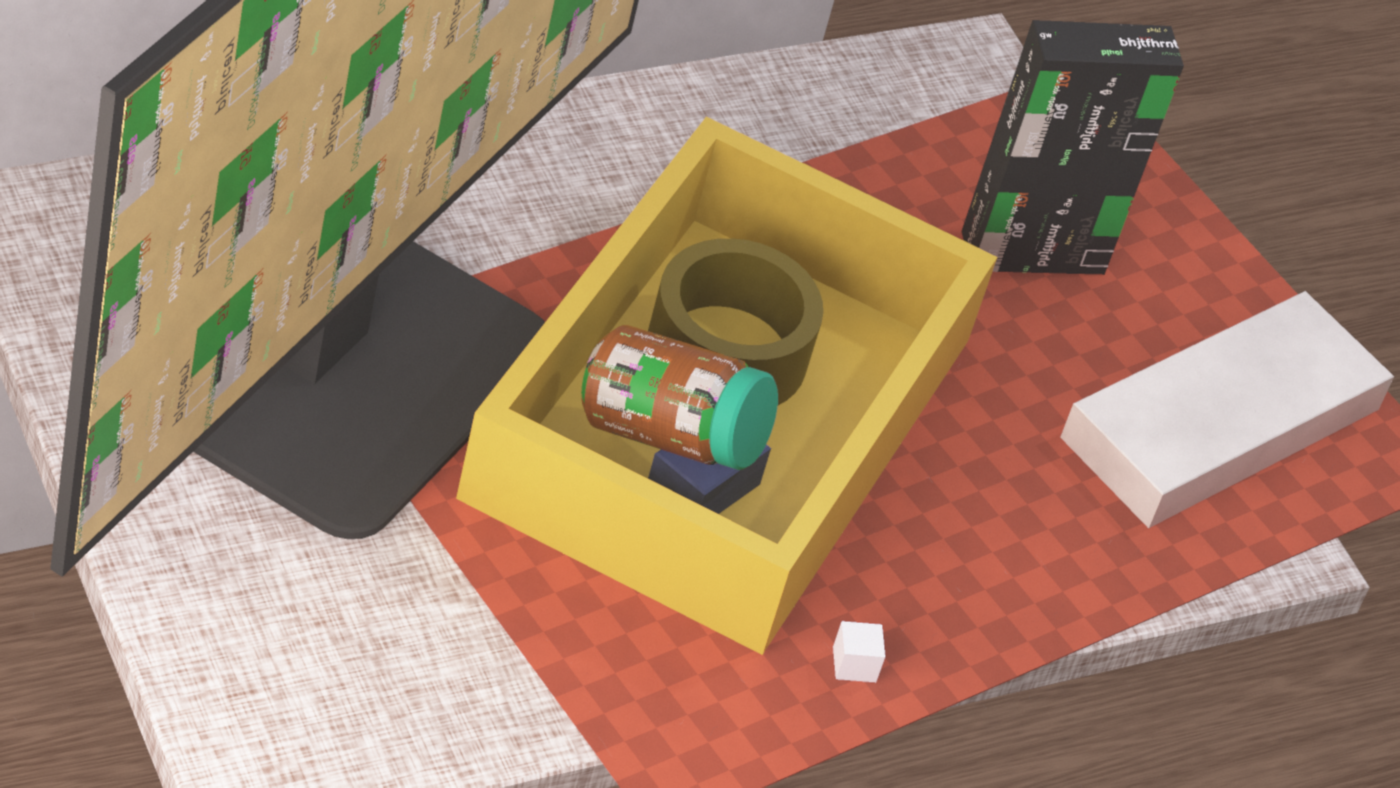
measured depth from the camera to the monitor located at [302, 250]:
2.1 m
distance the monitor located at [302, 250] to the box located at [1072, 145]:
0.5 m
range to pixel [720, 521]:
2.2 m
